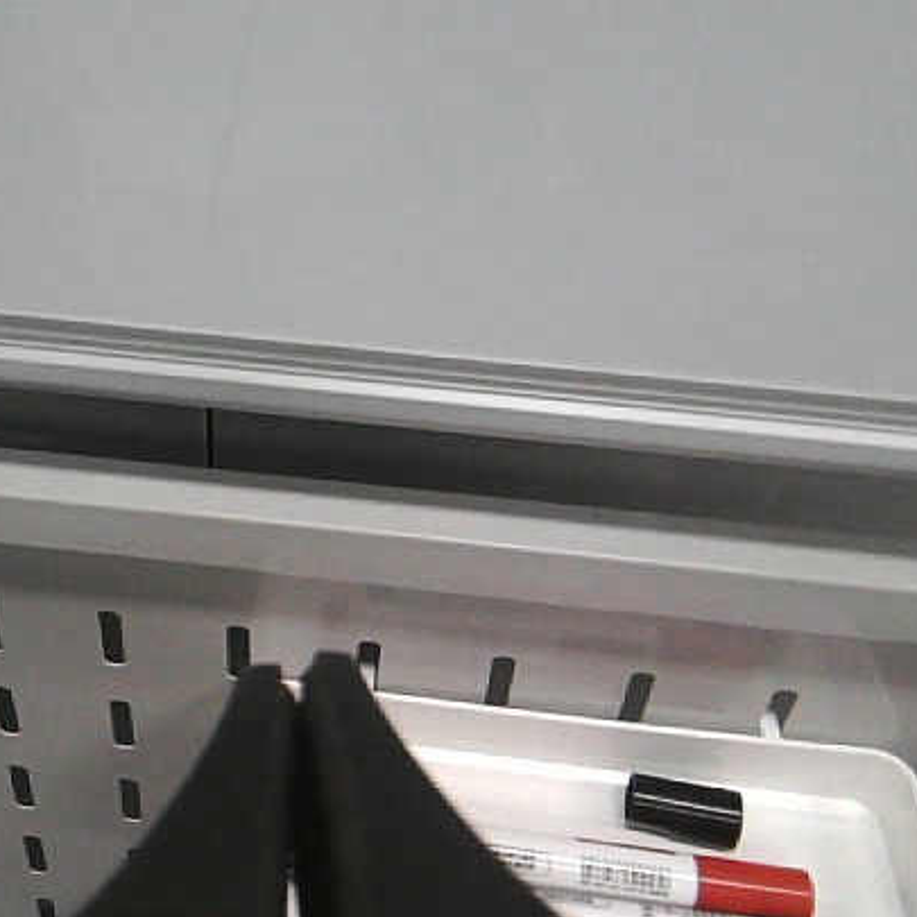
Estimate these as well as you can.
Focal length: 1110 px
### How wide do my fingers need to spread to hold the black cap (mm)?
18

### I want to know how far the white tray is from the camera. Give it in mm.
343

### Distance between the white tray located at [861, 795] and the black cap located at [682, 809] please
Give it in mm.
56

